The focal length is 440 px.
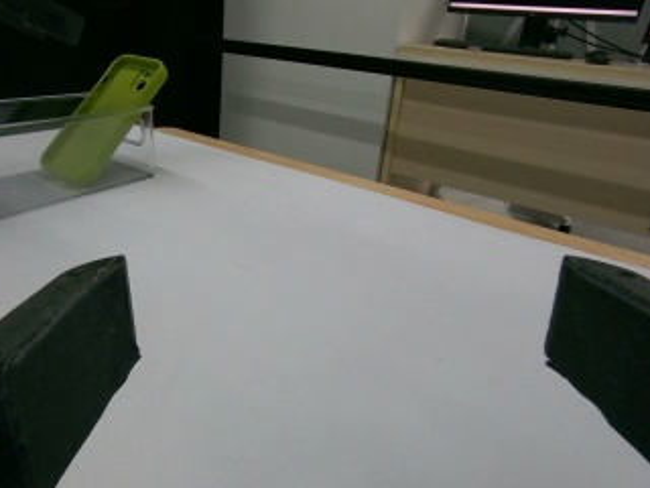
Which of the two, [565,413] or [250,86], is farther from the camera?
[250,86]

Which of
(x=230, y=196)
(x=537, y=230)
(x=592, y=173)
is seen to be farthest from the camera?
(x=592, y=173)

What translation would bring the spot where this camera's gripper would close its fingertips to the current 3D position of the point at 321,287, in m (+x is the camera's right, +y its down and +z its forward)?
(-0.005, 0.023, 0.190)

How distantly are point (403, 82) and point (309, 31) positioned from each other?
1.225ft

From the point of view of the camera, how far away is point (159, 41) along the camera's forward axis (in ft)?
4.481

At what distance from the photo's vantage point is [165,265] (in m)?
0.305

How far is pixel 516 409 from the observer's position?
0.221 metres

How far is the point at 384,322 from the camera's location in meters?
0.275

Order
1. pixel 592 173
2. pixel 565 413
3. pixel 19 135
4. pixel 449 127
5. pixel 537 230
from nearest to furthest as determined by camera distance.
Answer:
1. pixel 565 413
2. pixel 19 135
3. pixel 537 230
4. pixel 592 173
5. pixel 449 127

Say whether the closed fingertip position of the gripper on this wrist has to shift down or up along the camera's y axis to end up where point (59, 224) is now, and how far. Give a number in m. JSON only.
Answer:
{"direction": "up", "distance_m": 0.022}

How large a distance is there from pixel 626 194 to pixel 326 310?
131.5 centimetres

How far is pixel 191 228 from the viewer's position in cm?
36.2

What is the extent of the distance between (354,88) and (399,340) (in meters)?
1.408

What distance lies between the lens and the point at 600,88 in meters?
0.937

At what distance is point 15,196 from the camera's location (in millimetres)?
349

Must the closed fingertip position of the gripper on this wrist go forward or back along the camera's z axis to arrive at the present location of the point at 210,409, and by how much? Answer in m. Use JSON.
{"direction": "forward", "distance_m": 0.086}

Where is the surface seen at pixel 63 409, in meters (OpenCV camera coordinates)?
(-0.040, 0.025, 0.065)

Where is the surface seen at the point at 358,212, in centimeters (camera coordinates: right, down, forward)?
(3.2, -3.0, 42.9)

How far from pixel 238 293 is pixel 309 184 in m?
0.232

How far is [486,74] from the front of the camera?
1043 millimetres

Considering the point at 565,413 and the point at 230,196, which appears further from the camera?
the point at 230,196

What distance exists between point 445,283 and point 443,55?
1.239 meters

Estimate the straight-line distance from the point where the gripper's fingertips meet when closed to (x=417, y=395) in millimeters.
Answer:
137

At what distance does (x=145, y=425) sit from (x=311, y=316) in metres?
0.116

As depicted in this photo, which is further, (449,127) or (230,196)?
(449,127)

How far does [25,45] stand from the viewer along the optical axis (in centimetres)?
102.0

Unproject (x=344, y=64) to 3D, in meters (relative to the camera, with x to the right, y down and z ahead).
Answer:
(0.051, -0.491, 1.207)
